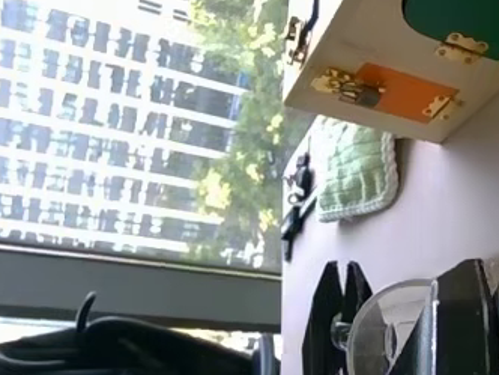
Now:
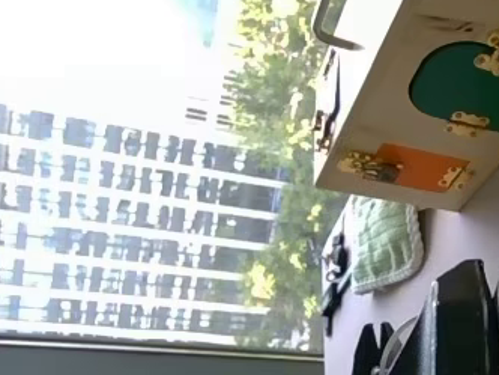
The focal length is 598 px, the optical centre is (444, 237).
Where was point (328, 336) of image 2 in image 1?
[287, 261]
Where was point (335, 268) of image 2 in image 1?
[299, 191]
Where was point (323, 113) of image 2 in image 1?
[298, 20]
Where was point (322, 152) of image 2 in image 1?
[294, 66]
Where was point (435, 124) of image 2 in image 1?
[426, 45]
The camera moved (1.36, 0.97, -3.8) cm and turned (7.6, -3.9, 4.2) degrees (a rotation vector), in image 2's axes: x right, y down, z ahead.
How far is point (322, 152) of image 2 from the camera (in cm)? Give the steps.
In image 1: (294, 66)
Lens distortion: small
Corrected for the turn = (294, 66) rotated by (-7.6, 3.9, -4.2) degrees = (331, 160)
Shift in x = 331 - 322 = 9 px, too small to triangulate
Depth ≈ 42.6 cm
